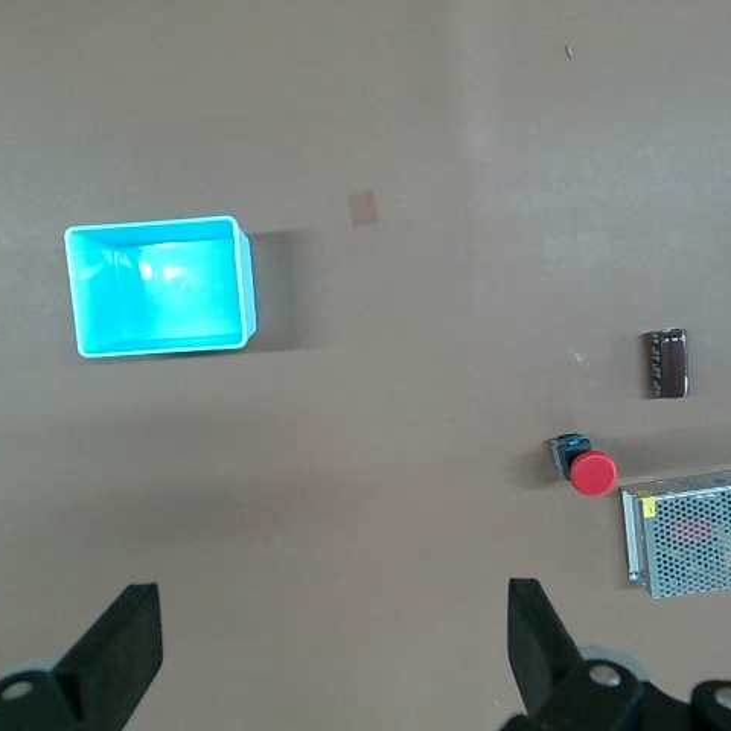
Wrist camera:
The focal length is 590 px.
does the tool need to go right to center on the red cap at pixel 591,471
Yes.

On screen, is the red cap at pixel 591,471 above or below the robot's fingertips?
Above.

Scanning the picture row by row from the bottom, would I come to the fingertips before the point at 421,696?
No.

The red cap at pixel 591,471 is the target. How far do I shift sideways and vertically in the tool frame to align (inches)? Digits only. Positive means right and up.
7.5, -1.9

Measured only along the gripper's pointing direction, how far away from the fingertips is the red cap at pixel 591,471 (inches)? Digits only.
12.8

